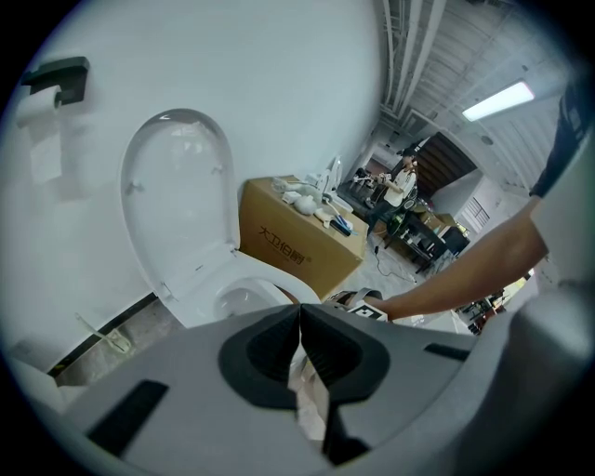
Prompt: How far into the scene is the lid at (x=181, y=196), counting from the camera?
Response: roughly 32.5 cm

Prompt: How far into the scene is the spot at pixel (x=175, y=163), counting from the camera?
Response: roughly 26.4 cm

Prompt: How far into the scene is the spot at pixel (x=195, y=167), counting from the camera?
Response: roughly 32.5 cm

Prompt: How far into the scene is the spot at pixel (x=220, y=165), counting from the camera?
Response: roughly 39.2 cm

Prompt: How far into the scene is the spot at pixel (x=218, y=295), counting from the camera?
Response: roughly 46.5 cm

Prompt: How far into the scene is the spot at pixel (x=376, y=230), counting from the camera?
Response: roughly 287.5 cm

